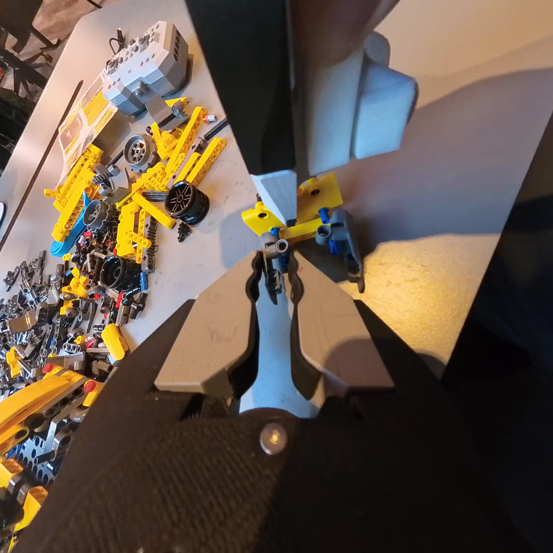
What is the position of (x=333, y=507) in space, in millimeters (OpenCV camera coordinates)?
(10, 41, 41)

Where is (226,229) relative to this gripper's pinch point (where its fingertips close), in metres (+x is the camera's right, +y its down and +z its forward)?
(-0.040, -0.022, 0.033)

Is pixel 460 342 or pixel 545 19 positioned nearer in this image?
pixel 545 19

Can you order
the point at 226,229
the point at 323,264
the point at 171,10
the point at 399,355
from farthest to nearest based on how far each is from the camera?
1. the point at 171,10
2. the point at 226,229
3. the point at 323,264
4. the point at 399,355

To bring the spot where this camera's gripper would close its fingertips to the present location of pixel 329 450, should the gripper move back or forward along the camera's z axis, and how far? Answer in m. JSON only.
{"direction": "back", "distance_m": 0.104}

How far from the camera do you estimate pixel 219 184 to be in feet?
0.65

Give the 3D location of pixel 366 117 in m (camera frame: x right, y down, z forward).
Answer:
(0.029, -0.052, 0.076)

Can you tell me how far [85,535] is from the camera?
0.04 metres

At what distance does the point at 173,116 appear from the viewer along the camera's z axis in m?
0.24

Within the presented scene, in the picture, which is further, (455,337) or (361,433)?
(455,337)

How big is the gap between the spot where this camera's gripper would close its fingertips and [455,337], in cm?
10.5

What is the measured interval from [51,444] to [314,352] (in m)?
0.20

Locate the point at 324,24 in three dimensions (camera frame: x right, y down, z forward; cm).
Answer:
(1.1, -5.6, 5.1)

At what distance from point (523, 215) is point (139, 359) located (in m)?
0.28

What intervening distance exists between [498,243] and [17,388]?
496 mm

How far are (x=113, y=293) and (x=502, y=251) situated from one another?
346 millimetres

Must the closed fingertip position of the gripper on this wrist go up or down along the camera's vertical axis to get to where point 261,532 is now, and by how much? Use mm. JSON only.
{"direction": "down", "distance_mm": 57}

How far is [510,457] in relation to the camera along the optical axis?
16.6cm

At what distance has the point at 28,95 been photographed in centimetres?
250.7

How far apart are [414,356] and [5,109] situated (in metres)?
2.17

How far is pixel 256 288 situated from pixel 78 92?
532 millimetres

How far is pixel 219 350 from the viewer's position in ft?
0.24

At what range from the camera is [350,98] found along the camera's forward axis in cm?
6.9

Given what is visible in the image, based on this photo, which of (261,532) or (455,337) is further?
(455,337)

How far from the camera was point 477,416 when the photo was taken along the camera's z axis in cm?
19.1

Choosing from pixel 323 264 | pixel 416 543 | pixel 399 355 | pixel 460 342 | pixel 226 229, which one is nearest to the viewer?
pixel 416 543

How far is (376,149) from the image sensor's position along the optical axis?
3.36 inches
